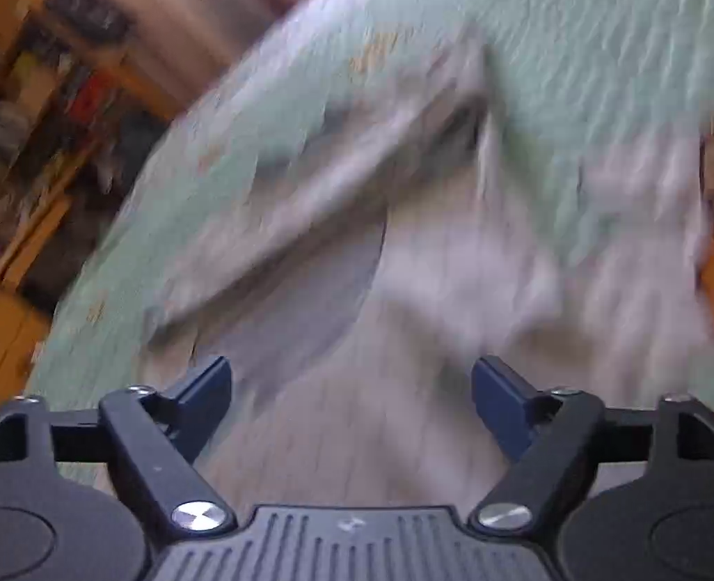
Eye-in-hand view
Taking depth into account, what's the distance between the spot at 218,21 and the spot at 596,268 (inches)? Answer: 93.9
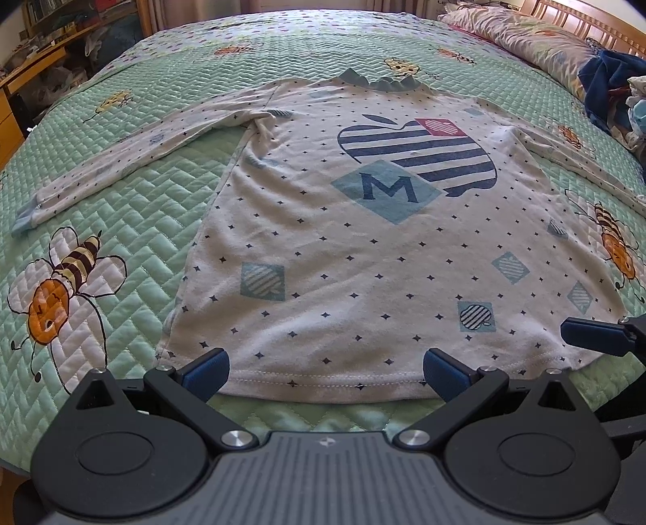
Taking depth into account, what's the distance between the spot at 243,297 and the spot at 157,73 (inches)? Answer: 25.3
